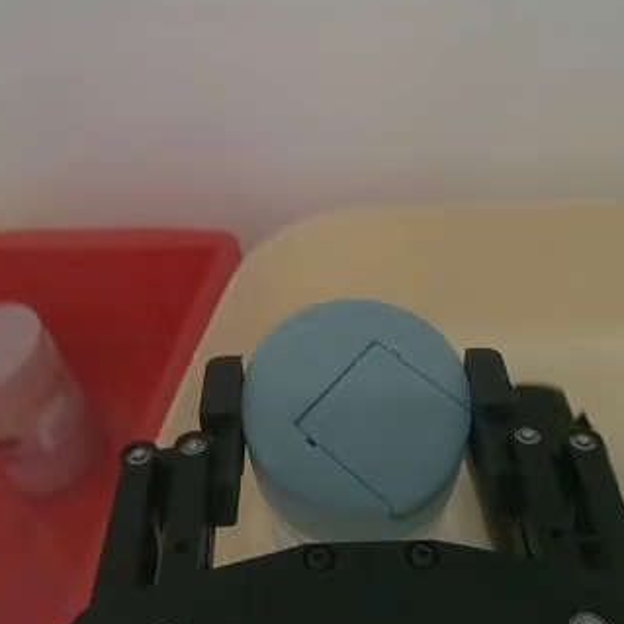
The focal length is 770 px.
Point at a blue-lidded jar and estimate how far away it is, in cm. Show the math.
Position in the image: (356, 415)
Endpoints: (245, 419), (470, 419)
Apparent size = 470 - 245 = 225 px
Real size: about 4.5 cm
Depth = focal length * real size / apparent size = 770 * 4.5 / 225 = 15.4 cm
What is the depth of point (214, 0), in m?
0.370
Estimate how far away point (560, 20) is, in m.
0.328
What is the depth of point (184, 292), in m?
0.399
